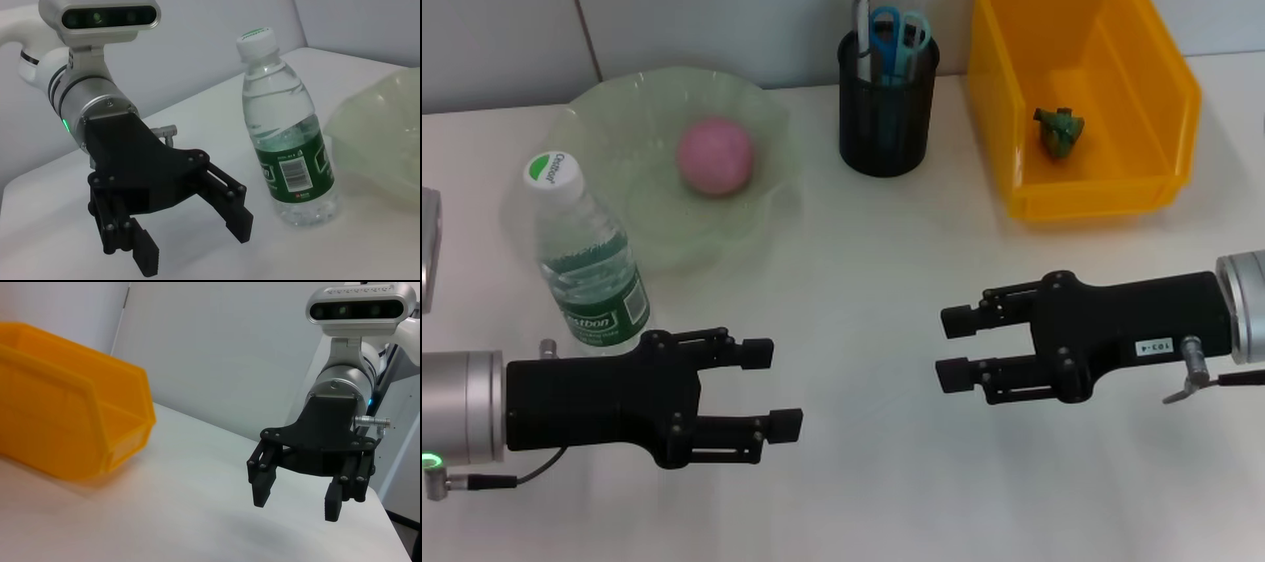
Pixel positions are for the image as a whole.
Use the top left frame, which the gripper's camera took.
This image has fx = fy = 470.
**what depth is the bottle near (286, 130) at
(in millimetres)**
385 millimetres

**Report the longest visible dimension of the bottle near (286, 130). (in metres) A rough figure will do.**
0.18 metres

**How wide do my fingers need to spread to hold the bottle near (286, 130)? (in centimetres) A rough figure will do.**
6 centimetres

